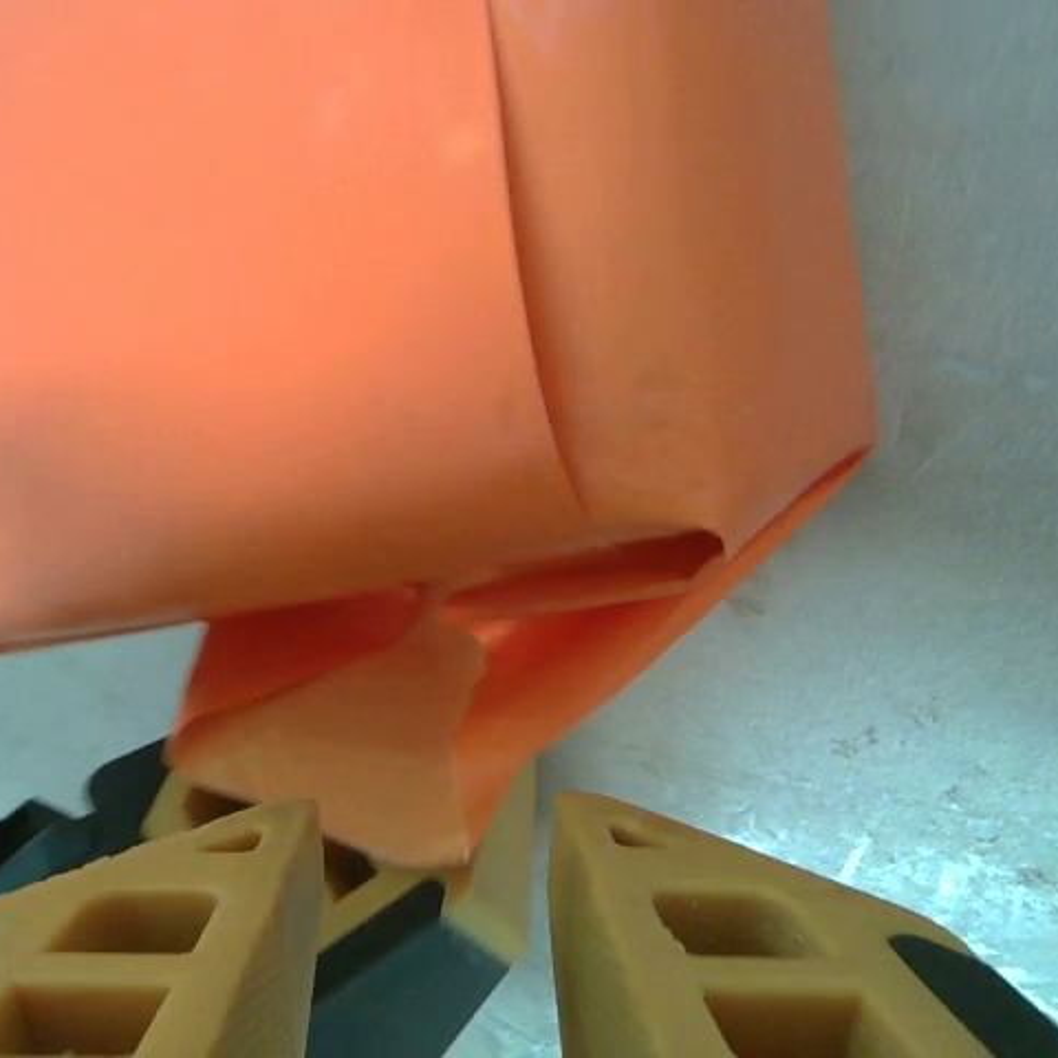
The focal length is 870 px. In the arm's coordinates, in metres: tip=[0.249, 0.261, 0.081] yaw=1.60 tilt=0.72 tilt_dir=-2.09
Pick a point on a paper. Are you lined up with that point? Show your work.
Paper: at (340, 761)
Spot straight below the gripper: (684, 682)
Offset right in the picture ≈ -0.033 m
Offset up in the picture ≈ -0.006 m
Picture right, in the arm's axes = (cos(yaw), sin(yaw)) = (cos(1.60), sin(1.60)) = (-0.029, 1.000)
Picture up, in the arm's axes = (-sin(yaw), cos(yaw)) = (-1.000, -0.029)
Move = offset right × picture right + offset up × picture up = -0.033 × (-0.029, 1.000) + (-0.006) × (-1.000, -0.029) = (0.007, -0.033) m
Target = tip + move = (0.249, 0.261) + (0.007, -0.033) = (0.256, 0.228) m
Length of the move = √(0.007² + (-0.033)²) = 0.034 m
Lined up (within 0.02 m)? 0.034 ≥ 0.02, so no
